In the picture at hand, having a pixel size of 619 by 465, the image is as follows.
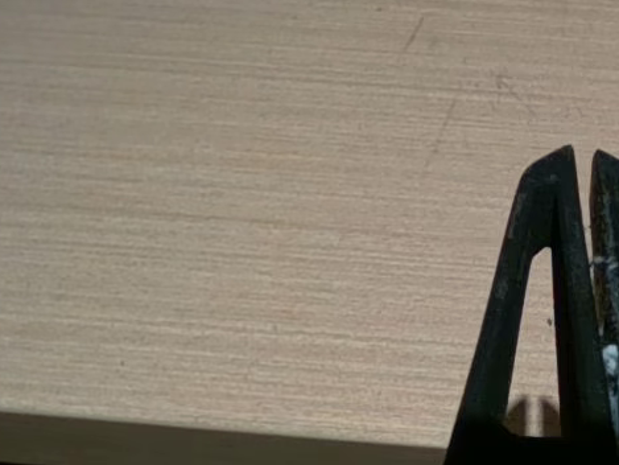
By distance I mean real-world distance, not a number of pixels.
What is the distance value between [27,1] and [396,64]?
172mm

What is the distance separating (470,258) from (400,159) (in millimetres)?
55

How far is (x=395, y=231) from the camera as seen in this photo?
0.311 metres

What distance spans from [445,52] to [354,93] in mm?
45

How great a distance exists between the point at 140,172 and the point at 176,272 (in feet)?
0.168

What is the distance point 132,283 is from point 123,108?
87 millimetres

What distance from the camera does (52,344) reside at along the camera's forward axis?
30.6 centimetres

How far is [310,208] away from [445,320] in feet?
0.230

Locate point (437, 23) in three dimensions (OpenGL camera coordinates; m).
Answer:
(0.057, 0.094, -0.379)

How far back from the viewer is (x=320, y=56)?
0.374 meters

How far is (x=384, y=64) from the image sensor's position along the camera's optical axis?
36.6 centimetres

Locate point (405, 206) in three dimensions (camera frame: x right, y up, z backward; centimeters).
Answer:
(3.6, 0.9, -31.7)

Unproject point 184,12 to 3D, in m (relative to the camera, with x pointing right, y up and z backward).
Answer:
(-0.053, 0.098, -0.402)

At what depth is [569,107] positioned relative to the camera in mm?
337

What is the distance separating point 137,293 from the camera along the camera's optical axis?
312 millimetres

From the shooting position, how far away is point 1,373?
11.90 inches

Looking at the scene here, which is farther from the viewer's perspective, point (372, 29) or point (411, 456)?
point (372, 29)

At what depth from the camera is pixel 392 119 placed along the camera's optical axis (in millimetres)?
346

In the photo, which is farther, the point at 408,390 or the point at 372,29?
the point at 372,29

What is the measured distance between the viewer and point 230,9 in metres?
0.400
